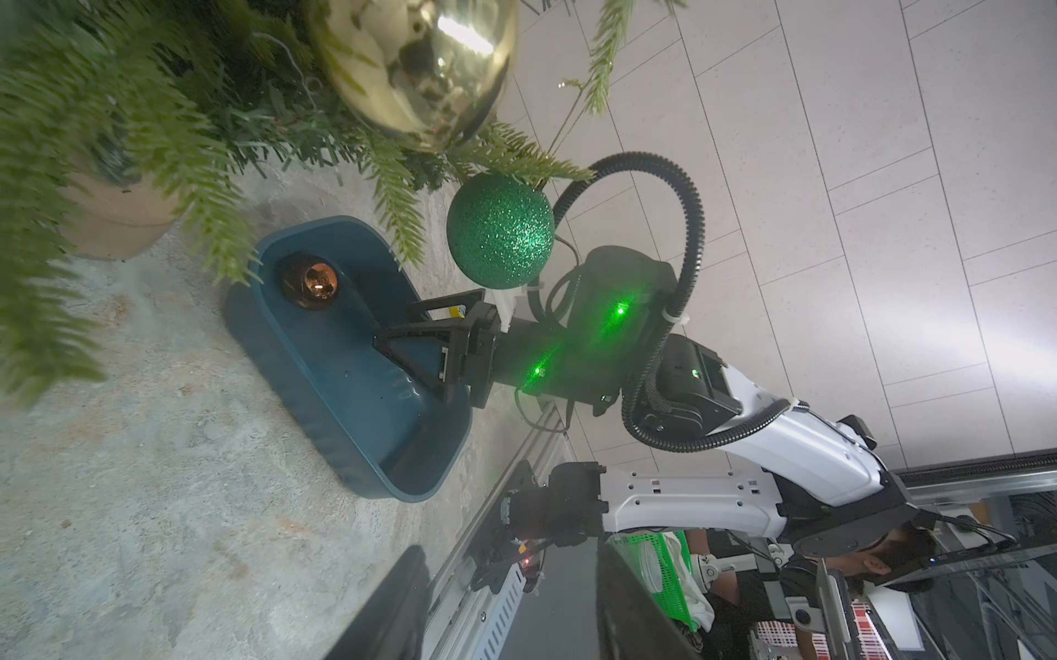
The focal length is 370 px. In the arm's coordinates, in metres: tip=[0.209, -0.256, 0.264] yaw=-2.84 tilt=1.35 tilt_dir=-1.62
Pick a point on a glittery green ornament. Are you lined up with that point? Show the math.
Glittery green ornament: pixel (501, 216)
Spot straight below the gripper: (126, 615)
Error right in the image ~ -0.010 m, ignoring height (the point only appears right of the landing spot because of the viewpoint)
Error up in the image ~ 0.133 m
Image right, in the arm's axes = (cos(yaw), sin(yaw)) = (cos(-2.84), sin(-2.84)) = (-0.955, -0.297)
Image up, in the arm's axes = (-sin(yaw), cos(yaw)) = (0.297, -0.955)
Move = error right * image right + error up * image up = -0.010 * (-0.955, -0.297) + 0.133 * (0.297, -0.955) = (0.049, -0.124) m
New position = tip + move = (0.209, -0.256) + (0.049, -0.124) = (0.258, -0.380) m
Length of the move = sqrt(0.049**2 + (-0.124)**2) = 0.133 m
Lined up (within 0.02 m)? 0.133 >= 0.02, so no
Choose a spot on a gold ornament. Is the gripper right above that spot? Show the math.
Gold ornament: pixel (413, 58)
Spot straight below the gripper: (126, 615)
Error right in the image ~ -0.078 m, ignoring height (the point only appears right of the landing spot because of the viewpoint)
Error up in the image ~ 0.091 m
Image right, in the arm's axes = (cos(yaw), sin(yaw)) = (cos(-2.84), sin(-2.84)) = (-0.955, -0.297)
Image up, in the arm's axes = (-sin(yaw), cos(yaw)) = (0.297, -0.955)
Move = error right * image right + error up * image up = -0.078 * (-0.955, -0.297) + 0.091 * (0.297, -0.955) = (0.102, -0.064) m
New position = tip + move = (0.209, -0.256) + (0.102, -0.064) = (0.311, -0.320) m
Length of the move = sqrt(0.102**2 + (-0.064)**2) = 0.120 m
Lined up (within 0.02 m)? 0.120 >= 0.02, so no
